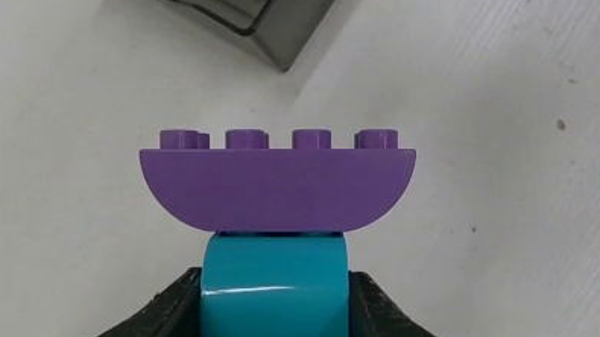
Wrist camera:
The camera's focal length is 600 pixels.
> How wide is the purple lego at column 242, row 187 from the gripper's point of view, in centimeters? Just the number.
1.9
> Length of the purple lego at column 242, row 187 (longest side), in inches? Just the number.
2.4
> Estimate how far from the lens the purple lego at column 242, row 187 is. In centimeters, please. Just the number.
13.7
